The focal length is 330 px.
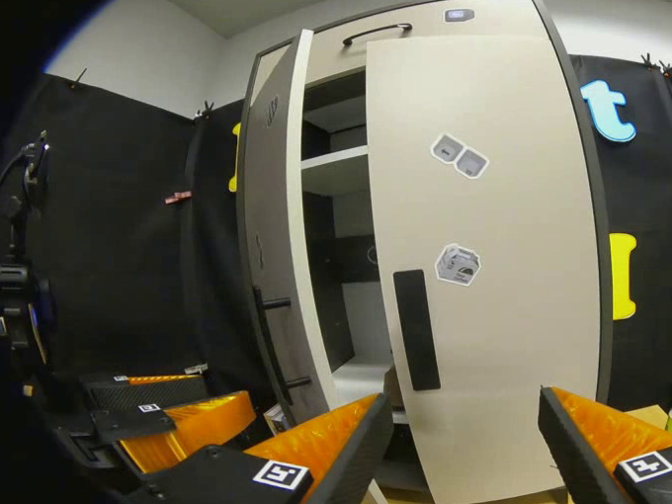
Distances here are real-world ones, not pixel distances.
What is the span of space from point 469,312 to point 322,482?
30.0 centimetres

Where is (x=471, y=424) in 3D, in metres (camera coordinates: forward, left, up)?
(0.332, -0.156, -0.261)

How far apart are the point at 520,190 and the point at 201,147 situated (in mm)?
1242

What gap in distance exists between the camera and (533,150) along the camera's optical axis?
0.960 ft

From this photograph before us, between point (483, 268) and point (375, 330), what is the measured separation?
477 mm

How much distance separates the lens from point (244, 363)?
3.557ft

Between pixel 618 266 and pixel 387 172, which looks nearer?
pixel 387 172

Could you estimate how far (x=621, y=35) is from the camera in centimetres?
61.5

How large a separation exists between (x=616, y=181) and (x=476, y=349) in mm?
890

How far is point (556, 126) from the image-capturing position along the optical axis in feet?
0.917

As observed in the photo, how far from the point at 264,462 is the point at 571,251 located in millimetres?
360

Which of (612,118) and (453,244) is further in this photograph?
(612,118)

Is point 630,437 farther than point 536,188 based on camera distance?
No

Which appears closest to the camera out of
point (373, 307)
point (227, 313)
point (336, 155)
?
point (336, 155)

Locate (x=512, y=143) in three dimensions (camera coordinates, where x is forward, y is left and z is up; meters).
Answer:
(0.301, -0.191, 0.145)

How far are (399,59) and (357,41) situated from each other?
0.128 m

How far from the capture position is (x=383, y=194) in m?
0.352

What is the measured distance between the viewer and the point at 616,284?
27.44 inches

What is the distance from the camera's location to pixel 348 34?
0.415 meters

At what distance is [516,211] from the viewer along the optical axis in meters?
0.303

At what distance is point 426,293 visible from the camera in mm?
342

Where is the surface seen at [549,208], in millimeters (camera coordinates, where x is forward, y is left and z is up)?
(289, -233, 58)

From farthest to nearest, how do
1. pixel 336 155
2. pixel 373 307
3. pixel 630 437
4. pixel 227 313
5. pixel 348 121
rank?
pixel 227 313 → pixel 373 307 → pixel 348 121 → pixel 336 155 → pixel 630 437
